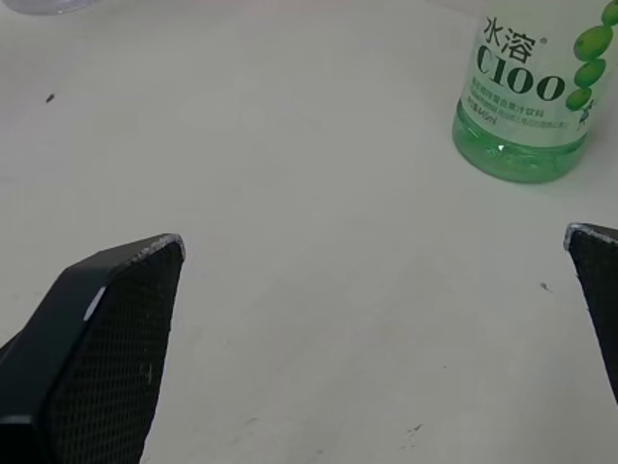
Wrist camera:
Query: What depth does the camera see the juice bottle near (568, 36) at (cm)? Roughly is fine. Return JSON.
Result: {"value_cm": 21}
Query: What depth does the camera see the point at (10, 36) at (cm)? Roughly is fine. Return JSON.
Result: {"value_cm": 34}
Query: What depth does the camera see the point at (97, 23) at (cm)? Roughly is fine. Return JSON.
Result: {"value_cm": 35}
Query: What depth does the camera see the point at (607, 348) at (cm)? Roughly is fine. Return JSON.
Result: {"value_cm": 9}
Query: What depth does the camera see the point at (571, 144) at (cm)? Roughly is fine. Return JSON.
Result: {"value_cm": 25}
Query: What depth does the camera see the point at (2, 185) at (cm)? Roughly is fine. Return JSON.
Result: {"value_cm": 25}
